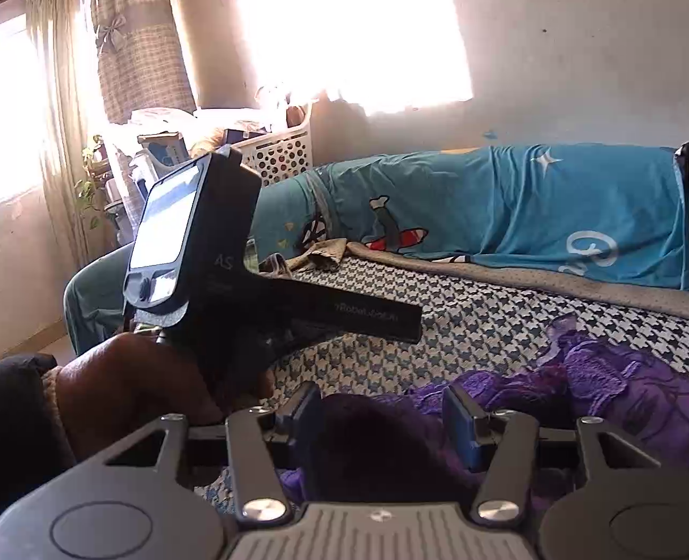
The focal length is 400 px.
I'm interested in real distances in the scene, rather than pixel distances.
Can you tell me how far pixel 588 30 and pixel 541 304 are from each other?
0.39 metres

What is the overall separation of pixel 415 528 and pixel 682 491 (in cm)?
4.9

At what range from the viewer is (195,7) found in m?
1.22

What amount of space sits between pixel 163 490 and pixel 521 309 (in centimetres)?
45.2

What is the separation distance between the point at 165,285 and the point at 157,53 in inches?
59.07

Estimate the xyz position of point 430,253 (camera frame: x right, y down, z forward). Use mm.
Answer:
(141, -43, 648)

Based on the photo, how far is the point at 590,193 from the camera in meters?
0.42

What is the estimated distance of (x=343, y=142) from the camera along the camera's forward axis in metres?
0.90

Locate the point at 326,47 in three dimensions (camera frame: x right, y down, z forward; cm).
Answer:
(-5.2, -53.6, 81.3)

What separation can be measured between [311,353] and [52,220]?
2.38 meters

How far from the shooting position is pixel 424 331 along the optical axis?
459mm

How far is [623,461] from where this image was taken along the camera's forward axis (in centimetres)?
6.5

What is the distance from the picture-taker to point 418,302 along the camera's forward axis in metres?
0.53

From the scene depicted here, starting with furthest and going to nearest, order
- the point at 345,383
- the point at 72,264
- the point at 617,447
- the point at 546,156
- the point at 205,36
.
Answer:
the point at 72,264 > the point at 205,36 > the point at 546,156 > the point at 345,383 > the point at 617,447

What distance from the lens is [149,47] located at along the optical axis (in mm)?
1188

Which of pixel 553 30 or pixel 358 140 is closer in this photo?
pixel 553 30

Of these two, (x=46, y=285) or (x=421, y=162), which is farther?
(x=46, y=285)

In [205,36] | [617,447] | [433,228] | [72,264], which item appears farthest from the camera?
[72,264]

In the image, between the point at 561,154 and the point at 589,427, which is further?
the point at 561,154

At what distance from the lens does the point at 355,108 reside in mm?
829

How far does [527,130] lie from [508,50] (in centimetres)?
13.4

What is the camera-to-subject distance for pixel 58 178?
6.368ft

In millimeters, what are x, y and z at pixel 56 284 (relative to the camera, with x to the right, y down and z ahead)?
(-1931, 3, 2160)
